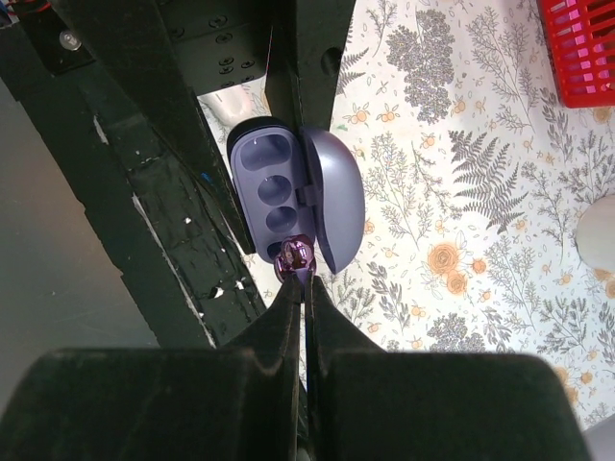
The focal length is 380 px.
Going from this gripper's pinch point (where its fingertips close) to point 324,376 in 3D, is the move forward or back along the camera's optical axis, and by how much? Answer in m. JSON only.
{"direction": "back", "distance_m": 0.106}

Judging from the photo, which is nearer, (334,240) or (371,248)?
(334,240)

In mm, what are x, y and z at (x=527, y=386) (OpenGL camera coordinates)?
(18, -13, -31)

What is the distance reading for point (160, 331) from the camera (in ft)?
1.447

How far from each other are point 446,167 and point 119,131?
1.267 ft

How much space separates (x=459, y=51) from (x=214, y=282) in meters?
0.410

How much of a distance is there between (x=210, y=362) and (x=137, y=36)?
9.6 centimetres

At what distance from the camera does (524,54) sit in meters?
0.476

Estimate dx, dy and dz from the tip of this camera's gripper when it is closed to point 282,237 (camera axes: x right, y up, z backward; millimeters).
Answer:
(-9, 18, -10)

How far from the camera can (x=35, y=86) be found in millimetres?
379

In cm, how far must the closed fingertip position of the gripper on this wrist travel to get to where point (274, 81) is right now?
8.7

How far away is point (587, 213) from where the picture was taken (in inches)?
20.68

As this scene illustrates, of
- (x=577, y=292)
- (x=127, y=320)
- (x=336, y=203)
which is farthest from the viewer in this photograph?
(x=577, y=292)

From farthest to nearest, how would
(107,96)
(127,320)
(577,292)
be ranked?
(577,292) > (127,320) > (107,96)

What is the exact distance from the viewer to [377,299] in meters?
0.487

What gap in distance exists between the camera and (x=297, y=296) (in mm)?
117

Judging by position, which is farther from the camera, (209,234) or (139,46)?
(209,234)

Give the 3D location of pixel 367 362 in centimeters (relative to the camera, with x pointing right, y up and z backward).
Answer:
(0.5, -1.1, -3.3)

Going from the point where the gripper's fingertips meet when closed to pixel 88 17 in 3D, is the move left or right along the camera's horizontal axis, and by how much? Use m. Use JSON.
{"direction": "left", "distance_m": 0.050}

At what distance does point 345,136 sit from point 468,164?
0.552ft

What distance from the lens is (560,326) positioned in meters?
0.552

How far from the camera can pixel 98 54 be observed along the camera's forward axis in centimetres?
9.7

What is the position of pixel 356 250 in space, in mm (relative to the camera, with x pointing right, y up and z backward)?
(19, -6, -151)

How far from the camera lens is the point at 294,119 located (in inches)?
5.57

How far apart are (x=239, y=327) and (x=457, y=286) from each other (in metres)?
0.293

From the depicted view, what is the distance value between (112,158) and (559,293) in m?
0.615

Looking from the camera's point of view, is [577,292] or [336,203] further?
[577,292]
